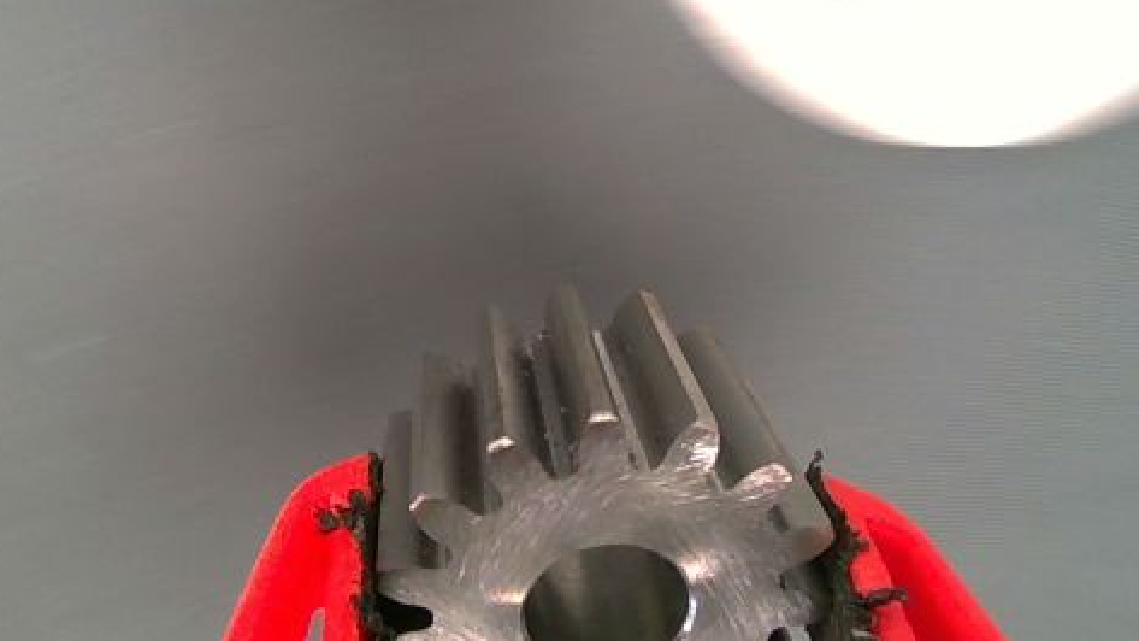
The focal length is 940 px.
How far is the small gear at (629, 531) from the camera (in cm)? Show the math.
Actual span ~ 4.0 cm
Edges: (382, 523), (829, 539)
Span in the image = sqrt((829 - 382)**2 + (539 - 523)**2) = 447 px
Distance = focal length * actual span / span in the image = 940 * 4.0 / 447 = 8.4 cm
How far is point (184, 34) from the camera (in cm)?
14.8
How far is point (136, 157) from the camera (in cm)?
15.3
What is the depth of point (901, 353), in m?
0.20
